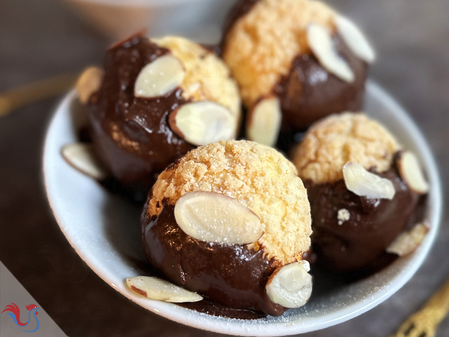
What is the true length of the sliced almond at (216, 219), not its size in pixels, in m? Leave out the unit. 0.022
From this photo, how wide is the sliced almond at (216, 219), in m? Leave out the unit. 0.011
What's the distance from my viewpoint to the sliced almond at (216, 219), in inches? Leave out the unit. 5.6
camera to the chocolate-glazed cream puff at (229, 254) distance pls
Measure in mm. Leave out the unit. 141
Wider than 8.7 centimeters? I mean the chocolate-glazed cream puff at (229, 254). nope
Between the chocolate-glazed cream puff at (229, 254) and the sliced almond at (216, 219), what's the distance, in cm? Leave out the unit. 0.9
